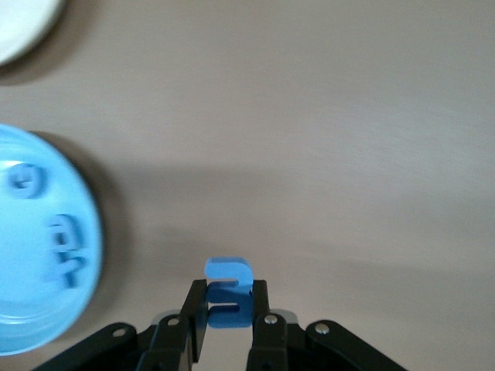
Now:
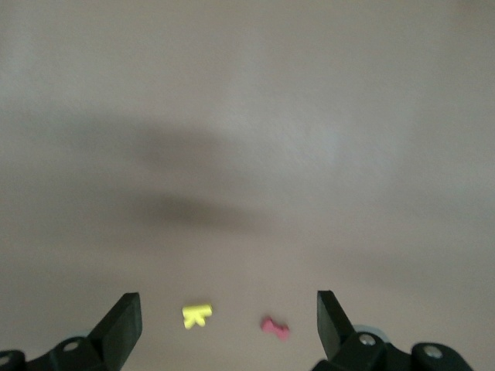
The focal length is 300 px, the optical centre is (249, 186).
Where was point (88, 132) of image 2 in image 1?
[351, 68]
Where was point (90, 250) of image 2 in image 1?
[359, 225]
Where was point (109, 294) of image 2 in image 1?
[386, 282]
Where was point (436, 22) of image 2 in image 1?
out of view
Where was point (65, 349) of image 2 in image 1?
on the gripper
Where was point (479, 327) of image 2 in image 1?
out of view
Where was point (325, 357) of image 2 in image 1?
on the gripper
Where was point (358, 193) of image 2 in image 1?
out of view
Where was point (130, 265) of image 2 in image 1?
[414, 240]
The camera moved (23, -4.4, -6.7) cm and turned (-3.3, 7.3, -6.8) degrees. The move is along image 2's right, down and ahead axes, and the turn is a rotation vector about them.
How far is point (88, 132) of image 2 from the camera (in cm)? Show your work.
In image 1: (351, 68)
Lens distortion: small
Corrected for the turn = (351, 68) rotated by (3.3, -7.3, 6.8) degrees = (326, 63)
Disparity in x = 326 - 88 = 238 px
Pixels from centre = 326 - 249 = 77 px
Depth = (focal length * move right - pixels from centre * move ahead) / disparity = (300 * 23 - 77 * (-6.7)) / 238 = (6900 - (-515.9)) / 238 = 7415.9 / 238 = 31.2 cm
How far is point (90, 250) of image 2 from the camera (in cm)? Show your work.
In image 1: (359, 225)
Lens distortion: small
Corrected for the turn = (359, 225) rotated by (3.3, -7.3, 6.8) degrees = (313, 216)
Disparity in x = 313 - 90 = 223 px
Pixels from centre = 313 - 249 = 64 px
Depth = (focal length * move right - pixels from centre * move ahead) / disparity = (300 * 23 - 64 * (-6.7)) / 223 = (6900 - (-428.8)) / 223 = 7328.8 / 223 = 32.9 cm
